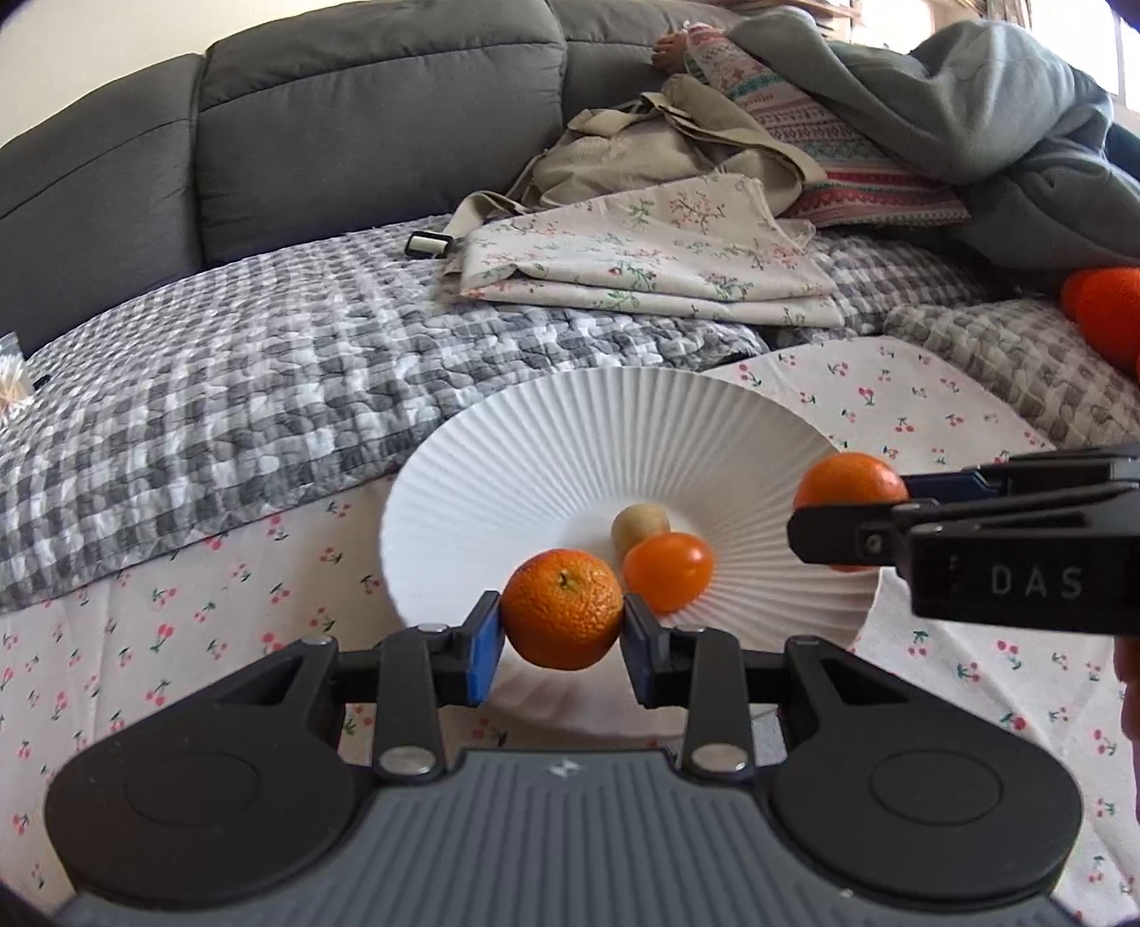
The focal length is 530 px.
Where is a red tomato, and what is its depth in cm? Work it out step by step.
Pixel: (667, 567)
Opposite edges: (641, 541), (697, 596)
Size in pixels = √((697 - 641)² + (596 - 541)²) = 78 px
Real size ≈ 3.3 cm
Distance = focal length · real size / size in pixels = 530 · 3.3 / 78 = 22.4 cm
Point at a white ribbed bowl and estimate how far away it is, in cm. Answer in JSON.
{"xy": [540, 465], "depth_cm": 27.5}
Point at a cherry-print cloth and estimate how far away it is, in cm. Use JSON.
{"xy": [892, 400], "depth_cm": 32.1}
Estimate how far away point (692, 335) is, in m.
0.352
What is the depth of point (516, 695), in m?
0.158
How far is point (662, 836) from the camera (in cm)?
4.8
